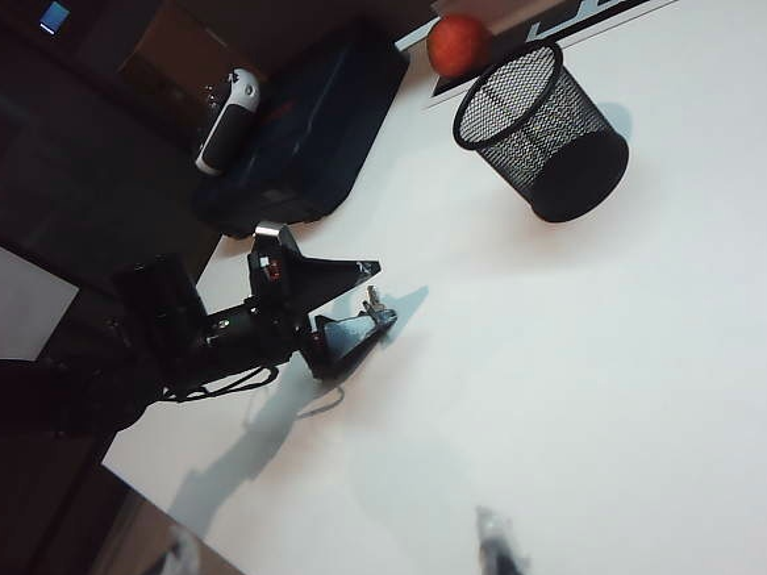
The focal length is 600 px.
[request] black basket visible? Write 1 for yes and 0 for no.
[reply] 1
